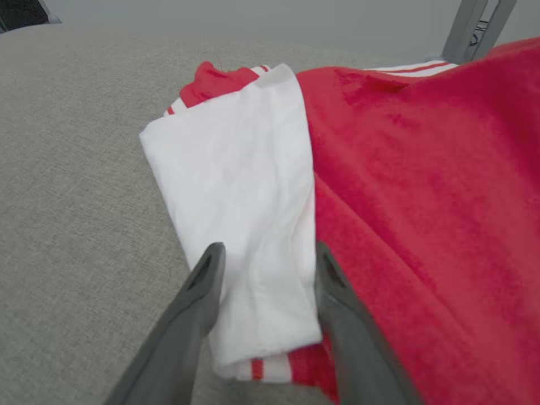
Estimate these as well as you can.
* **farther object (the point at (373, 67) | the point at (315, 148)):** The point at (373, 67).
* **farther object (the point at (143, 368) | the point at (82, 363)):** The point at (82, 363).
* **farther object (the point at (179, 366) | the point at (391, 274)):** The point at (391, 274).
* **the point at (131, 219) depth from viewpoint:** 13 centimetres.
